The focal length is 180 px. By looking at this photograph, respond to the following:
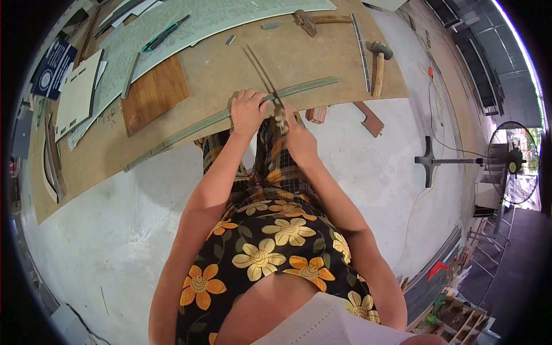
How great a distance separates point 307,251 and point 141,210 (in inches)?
41.59

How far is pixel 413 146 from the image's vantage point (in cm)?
118.6

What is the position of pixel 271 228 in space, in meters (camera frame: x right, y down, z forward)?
(-0.017, 0.087, 0.271)

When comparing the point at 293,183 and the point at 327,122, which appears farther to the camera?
the point at 327,122

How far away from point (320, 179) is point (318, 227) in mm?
131

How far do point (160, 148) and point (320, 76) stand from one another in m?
0.494

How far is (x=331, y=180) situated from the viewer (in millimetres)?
398

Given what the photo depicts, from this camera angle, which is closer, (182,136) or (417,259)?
(182,136)

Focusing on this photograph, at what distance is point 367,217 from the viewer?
113.2cm

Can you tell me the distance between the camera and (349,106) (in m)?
1.067

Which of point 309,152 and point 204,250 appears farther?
point 309,152

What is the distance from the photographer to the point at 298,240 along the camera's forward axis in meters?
0.262

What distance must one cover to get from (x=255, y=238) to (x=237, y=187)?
23.6 cm

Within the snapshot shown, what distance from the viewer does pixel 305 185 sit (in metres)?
0.467

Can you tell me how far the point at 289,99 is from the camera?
45.8cm

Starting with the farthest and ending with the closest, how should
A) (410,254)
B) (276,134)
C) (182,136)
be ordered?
(410,254) → (276,134) → (182,136)

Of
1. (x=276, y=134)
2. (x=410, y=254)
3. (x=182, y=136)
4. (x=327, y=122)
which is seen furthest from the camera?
(x=410, y=254)

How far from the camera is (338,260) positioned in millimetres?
243

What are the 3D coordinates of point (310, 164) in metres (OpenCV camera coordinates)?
(0.064, -0.021, 0.398)

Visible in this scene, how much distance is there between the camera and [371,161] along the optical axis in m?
1.120

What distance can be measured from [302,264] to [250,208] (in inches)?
7.72

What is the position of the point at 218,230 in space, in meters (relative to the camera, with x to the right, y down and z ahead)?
(-0.099, 0.089, 0.256)

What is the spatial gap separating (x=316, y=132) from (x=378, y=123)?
1.620ft
